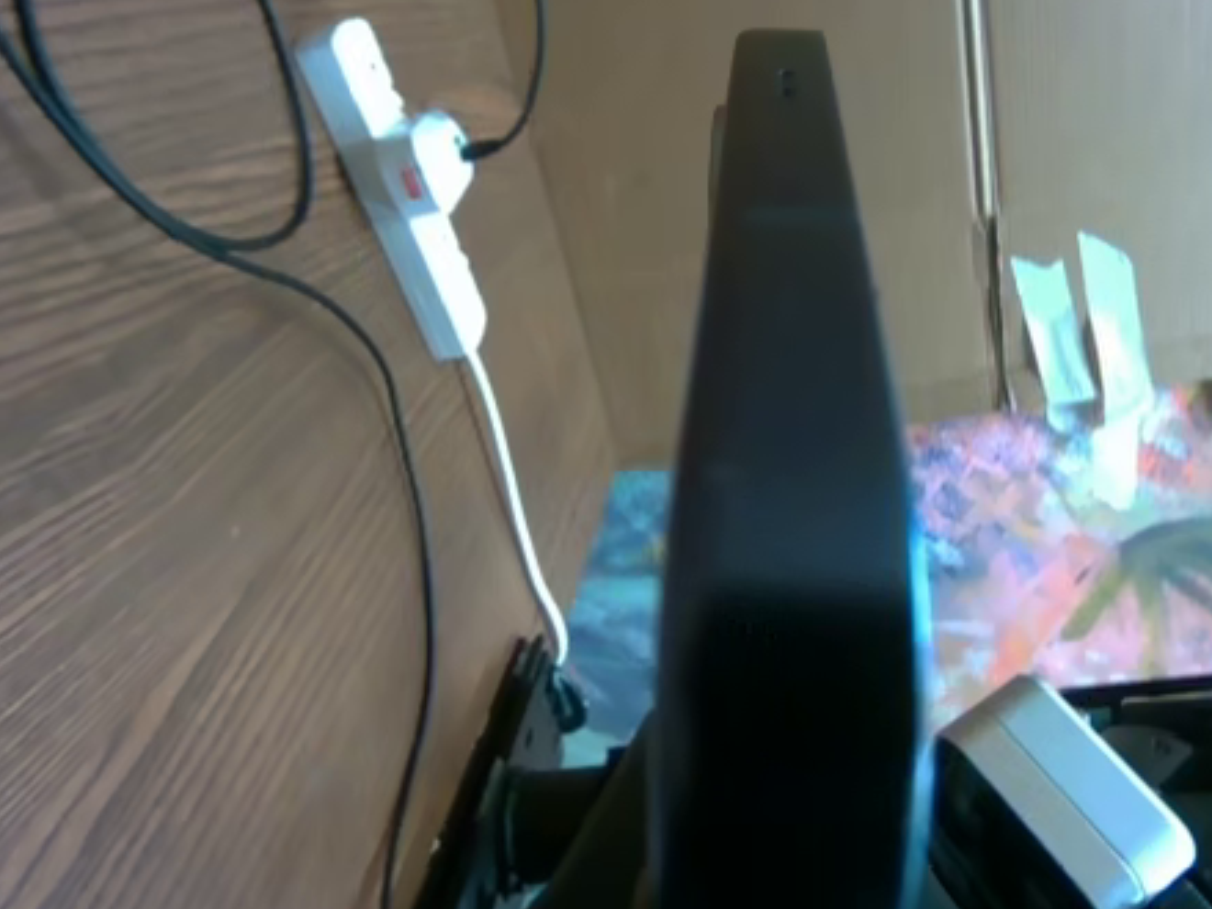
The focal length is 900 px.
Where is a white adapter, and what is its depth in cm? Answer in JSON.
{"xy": [411, 172], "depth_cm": 50.1}
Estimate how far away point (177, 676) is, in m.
0.330
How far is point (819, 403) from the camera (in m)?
0.063
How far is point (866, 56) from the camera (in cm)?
84.6
